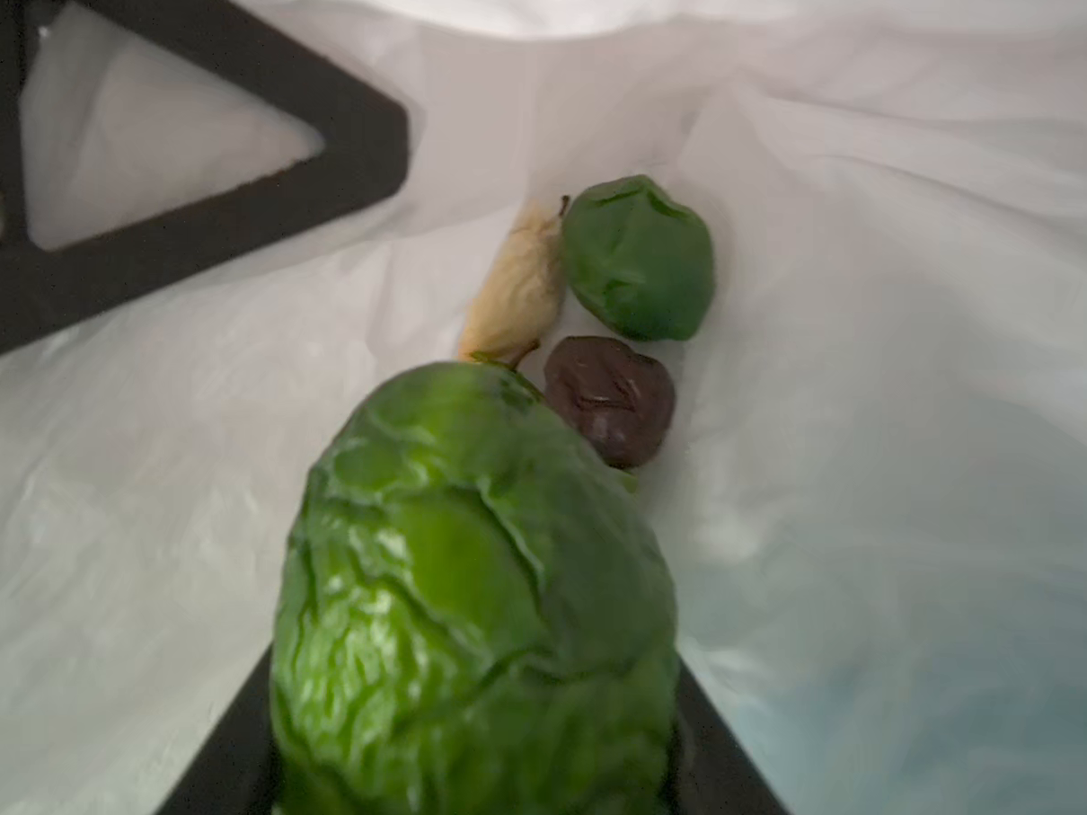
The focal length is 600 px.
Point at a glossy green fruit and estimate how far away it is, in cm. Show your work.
Position in the image: (638, 246)
Endpoints: (636, 175), (640, 340)
Apparent size = √((640 − 636)² + (340 − 175)²) = 165 px
True size ≈ 7.1 cm
Distance = focal length × true size / apparent size = 600 × 7.1 / 165 = 25.8 cm
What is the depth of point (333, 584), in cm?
6.9
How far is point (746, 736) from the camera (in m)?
0.195
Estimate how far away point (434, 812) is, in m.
0.062
